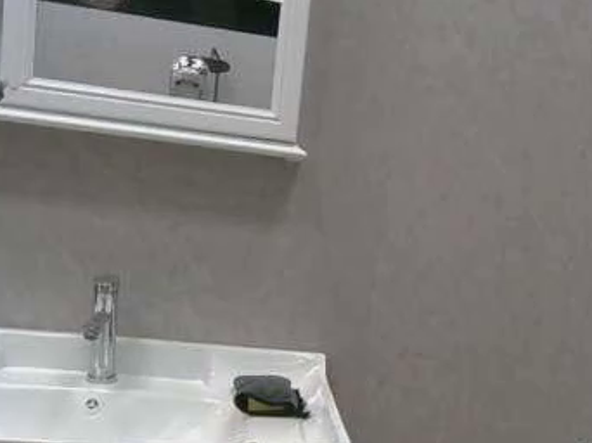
<question>What's the depth to the towel at column 267, row 395? (Unit: centimetres)</question>
<answer>Roughly 109 centimetres from the viewpoint.</answer>
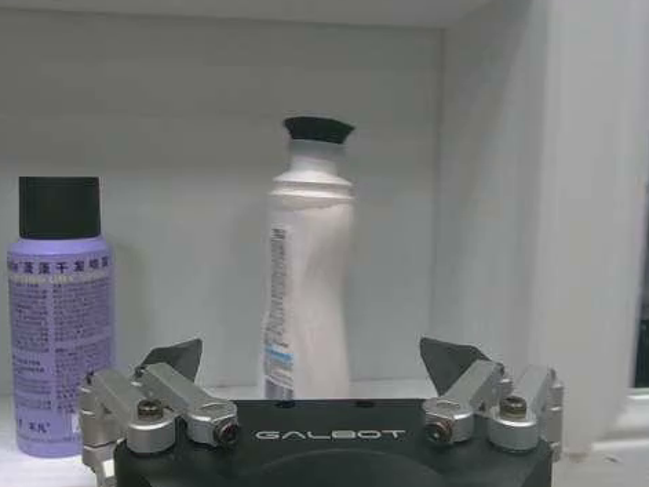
<question>What's the depth to the point at column 604, row 71? (Unit: centimetres)</question>
<answer>Roughly 21 centimetres from the viewpoint.</answer>
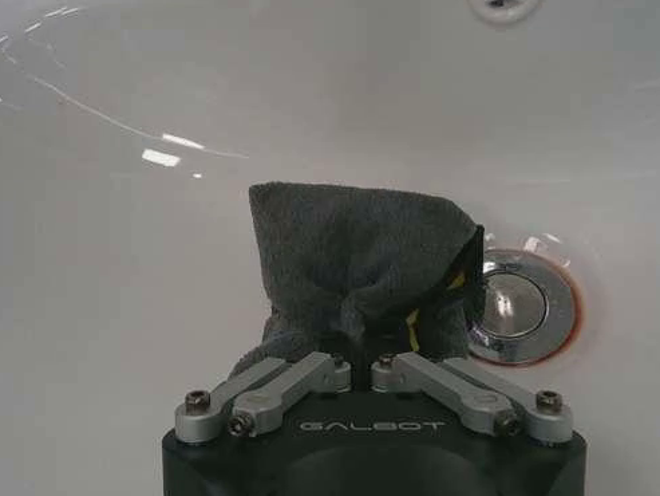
<question>What's the depth to the red-ringed drain at column 518, row 304? (Unit: centimetres)</question>
<answer>Roughly 23 centimetres from the viewpoint.</answer>
